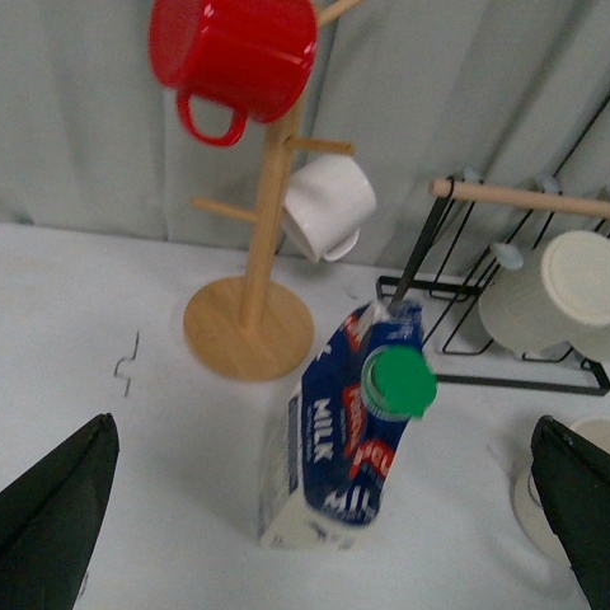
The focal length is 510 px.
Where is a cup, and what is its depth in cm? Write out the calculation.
Position in the image: (329, 193)
Edge pixels: (288, 235), (368, 182)
Apparent size = sqrt((368 - 288)^2 + (235 - 182)^2) = 96 px
Actual size: about 7.5 cm
Distance from the camera = focal length * actual size / apparent size = 510 * 7.5 / 96 = 39.8 cm
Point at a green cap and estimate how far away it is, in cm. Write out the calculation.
Position in the image: (403, 380)
Edge pixels: (371, 381), (436, 381)
Apparent size = 436 - 371 = 65 px
Actual size: about 2.9 cm
Distance from the camera = focal length * actual size / apparent size = 510 * 2.9 / 65 = 22.8 cm
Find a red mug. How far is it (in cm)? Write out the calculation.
Position in the image: (237, 54)
Edge pixels: (155, 73), (309, 73)
Apparent size = 309 - 155 = 154 px
Actual size: about 8.4 cm
Distance from the camera = focal length * actual size / apparent size = 510 * 8.4 / 154 = 27.8 cm
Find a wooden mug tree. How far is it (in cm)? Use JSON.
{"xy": [248, 327], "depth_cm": 47.8}
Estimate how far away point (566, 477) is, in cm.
8.8
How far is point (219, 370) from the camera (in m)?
0.450
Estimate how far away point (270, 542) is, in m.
0.354
